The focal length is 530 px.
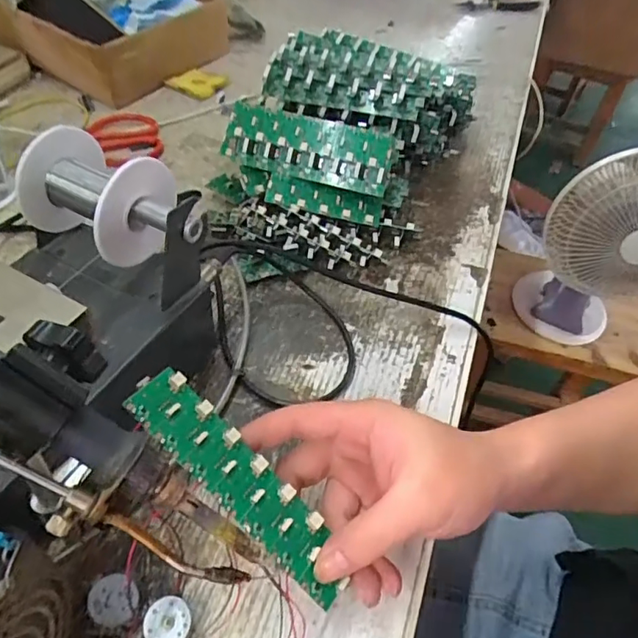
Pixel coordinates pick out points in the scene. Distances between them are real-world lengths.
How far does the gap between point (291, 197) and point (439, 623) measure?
34.9 cm

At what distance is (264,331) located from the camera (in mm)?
405

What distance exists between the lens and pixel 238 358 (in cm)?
37.9

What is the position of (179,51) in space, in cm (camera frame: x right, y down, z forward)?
(-18.7, -35.9, 71.5)

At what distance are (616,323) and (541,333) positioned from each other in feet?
0.452

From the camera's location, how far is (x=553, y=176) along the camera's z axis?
1.720m

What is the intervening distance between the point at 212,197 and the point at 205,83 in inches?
7.86

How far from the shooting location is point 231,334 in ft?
1.310

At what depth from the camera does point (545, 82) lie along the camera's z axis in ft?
5.791

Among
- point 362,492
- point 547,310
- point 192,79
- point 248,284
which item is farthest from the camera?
point 547,310

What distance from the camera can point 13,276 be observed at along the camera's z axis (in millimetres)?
293

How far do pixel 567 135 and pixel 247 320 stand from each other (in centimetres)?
162.1

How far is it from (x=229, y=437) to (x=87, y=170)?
0.606ft

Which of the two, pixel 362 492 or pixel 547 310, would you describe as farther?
pixel 547 310

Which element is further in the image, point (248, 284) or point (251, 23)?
point (251, 23)

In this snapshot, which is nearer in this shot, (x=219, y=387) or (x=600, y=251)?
(x=219, y=387)

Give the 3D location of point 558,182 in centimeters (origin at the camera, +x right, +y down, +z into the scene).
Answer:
(77.4, -44.1, 172.7)

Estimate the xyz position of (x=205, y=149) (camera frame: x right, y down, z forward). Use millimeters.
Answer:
(-116, -173, 544)

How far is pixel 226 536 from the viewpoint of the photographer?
0.706 ft

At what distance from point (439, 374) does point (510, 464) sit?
11.1cm

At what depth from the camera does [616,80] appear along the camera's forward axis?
1518 millimetres

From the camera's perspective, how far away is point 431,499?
0.250 metres

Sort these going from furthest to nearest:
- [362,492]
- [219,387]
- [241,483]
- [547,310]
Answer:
[547,310] → [219,387] → [362,492] → [241,483]
